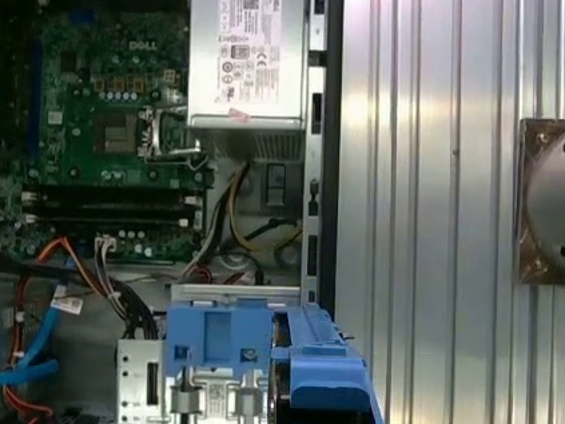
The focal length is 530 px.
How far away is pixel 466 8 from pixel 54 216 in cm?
44.0

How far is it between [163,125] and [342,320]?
0.820ft

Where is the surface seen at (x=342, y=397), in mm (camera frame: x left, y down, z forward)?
(-13, 40, 112)

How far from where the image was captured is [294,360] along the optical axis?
0.124 m

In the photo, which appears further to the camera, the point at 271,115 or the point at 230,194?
the point at 230,194

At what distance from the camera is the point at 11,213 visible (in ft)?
1.628

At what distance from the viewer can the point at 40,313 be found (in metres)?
0.456

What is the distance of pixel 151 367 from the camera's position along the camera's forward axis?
0.342 m

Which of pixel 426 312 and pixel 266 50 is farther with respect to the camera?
pixel 426 312

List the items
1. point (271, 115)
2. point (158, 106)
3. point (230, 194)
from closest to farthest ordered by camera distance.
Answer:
point (271, 115)
point (230, 194)
point (158, 106)

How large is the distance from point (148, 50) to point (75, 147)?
11.4 cm

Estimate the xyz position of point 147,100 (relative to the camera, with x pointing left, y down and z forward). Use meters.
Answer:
(0.126, -0.103, 0.504)

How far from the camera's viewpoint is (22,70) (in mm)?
473

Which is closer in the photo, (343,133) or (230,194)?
(230,194)

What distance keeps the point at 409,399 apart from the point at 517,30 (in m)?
0.375

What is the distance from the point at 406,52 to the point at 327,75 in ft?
0.696

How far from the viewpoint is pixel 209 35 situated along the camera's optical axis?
36.4cm

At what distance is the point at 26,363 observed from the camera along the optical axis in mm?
421

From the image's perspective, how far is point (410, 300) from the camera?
1.675 feet

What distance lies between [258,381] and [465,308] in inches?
10.11

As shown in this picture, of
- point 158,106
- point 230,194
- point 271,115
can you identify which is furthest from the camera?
point 158,106

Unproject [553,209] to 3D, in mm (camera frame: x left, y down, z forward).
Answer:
(-239, -2, 467)

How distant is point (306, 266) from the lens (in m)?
0.341
